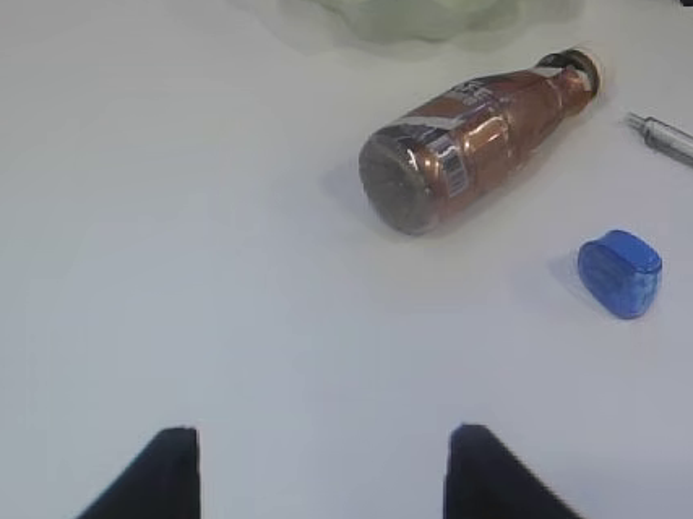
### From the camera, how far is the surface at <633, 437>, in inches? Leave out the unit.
14.4

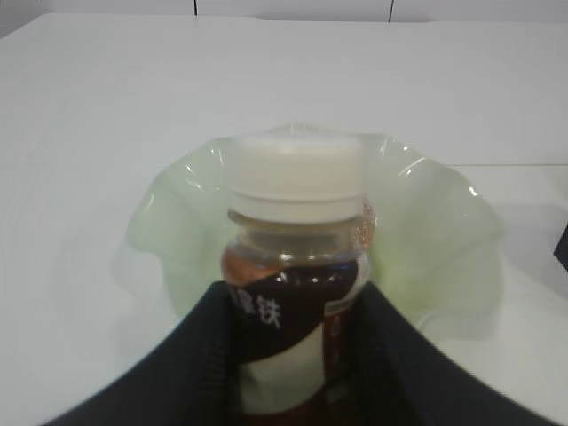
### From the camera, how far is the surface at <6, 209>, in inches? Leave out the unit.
13.6

